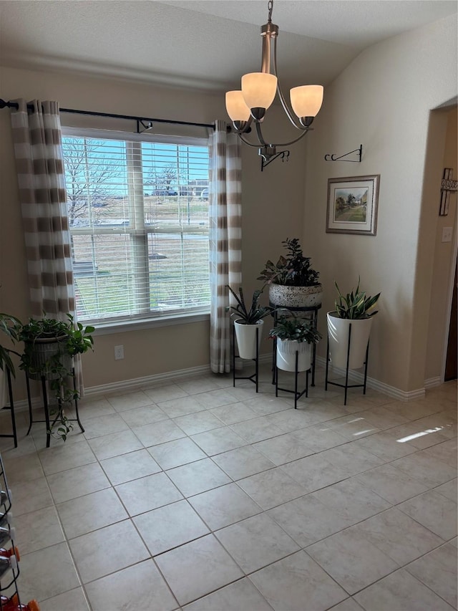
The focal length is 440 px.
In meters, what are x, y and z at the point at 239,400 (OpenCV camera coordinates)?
(0.08, 0.72, 3.39)

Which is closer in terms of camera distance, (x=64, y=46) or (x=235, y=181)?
(x=64, y=46)

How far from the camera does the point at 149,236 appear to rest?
11.5ft

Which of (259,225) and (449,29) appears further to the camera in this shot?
(259,225)

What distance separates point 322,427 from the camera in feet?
9.64

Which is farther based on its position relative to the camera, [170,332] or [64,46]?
[170,332]

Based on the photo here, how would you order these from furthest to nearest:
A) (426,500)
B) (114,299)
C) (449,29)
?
(114,299), (449,29), (426,500)

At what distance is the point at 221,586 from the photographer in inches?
67.1

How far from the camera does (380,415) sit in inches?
123

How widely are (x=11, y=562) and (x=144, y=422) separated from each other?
1959 mm

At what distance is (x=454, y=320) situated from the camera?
3.63 m

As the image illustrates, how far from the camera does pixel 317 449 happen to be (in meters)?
2.67

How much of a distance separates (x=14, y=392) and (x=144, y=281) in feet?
4.08

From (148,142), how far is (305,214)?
5.19 ft

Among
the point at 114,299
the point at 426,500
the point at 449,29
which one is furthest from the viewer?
the point at 114,299

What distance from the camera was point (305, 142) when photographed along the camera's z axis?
159 inches

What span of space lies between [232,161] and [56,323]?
1.85 metres

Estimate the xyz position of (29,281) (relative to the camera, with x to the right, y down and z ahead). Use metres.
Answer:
(-1.36, -0.17, 3.01)

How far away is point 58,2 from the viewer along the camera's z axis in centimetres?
244

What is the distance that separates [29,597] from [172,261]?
2.48 metres

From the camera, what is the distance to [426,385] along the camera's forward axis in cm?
359

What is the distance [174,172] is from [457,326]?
2640 millimetres

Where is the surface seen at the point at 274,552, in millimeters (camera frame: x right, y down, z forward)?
(192, 1045, 1869)
